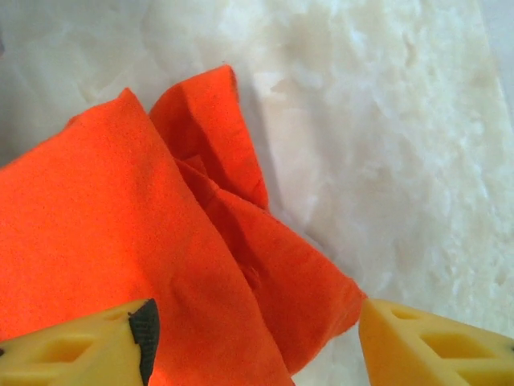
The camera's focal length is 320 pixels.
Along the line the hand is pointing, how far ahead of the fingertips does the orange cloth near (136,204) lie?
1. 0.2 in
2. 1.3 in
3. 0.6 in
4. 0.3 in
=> 2. 1.3 in
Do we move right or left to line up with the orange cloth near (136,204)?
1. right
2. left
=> 2. left
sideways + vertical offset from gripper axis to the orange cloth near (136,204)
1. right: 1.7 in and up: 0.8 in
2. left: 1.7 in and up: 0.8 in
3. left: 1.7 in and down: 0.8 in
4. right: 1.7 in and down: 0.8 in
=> 2. left: 1.7 in and up: 0.8 in
